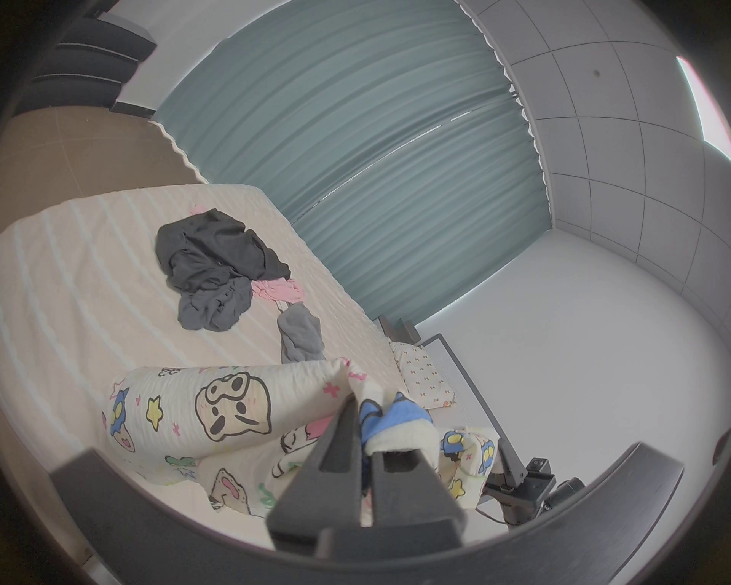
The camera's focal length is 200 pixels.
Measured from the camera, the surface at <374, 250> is 1.75 meters away.
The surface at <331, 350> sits 0.78 meters from the camera.
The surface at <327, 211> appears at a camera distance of 1.51 meters.
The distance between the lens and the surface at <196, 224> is 0.41 meters.
